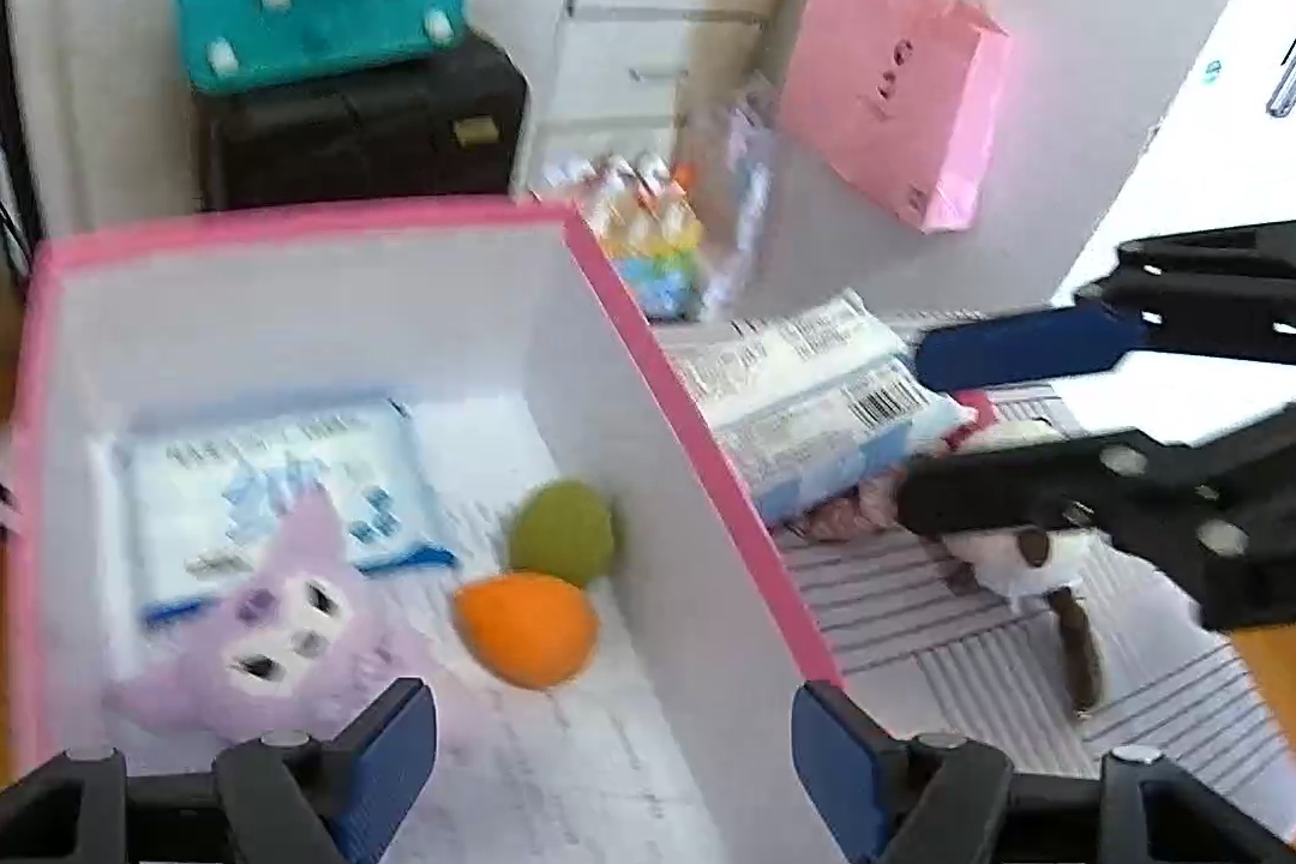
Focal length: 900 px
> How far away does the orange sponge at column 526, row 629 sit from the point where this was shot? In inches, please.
Its depth is about 12.1 in.
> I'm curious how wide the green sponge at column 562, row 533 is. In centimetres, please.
That'd be about 4.2 cm.
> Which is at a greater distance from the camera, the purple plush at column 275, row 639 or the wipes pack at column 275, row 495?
The wipes pack is the more distant one.
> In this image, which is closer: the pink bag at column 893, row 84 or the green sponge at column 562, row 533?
The nearer one is the green sponge.
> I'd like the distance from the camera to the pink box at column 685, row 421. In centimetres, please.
It's 28.5 cm away.
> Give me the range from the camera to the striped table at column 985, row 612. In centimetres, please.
The striped table at column 985, row 612 sits about 40.9 cm away.
